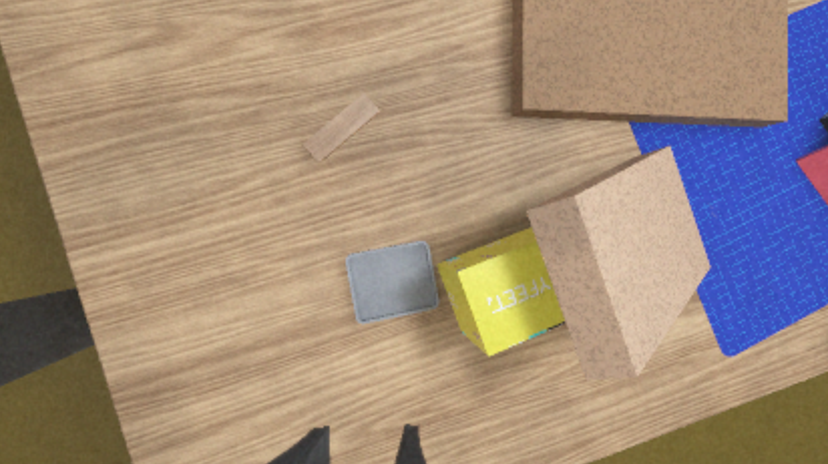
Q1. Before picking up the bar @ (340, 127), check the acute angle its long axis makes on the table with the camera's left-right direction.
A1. 42°

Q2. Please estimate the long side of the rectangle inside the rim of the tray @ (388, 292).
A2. 2.5 inches

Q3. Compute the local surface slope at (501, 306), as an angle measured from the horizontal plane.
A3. 0°

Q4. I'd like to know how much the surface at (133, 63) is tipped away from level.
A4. 0°

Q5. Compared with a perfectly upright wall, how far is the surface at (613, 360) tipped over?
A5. 41°

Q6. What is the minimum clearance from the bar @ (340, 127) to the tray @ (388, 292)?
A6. 3.1 inches

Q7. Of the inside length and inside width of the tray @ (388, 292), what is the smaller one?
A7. 2.1 inches

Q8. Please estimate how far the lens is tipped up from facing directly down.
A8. 7°

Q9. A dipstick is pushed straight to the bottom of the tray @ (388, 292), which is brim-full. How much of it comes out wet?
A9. 0.3 inches

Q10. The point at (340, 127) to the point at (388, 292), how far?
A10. 5.5 inches

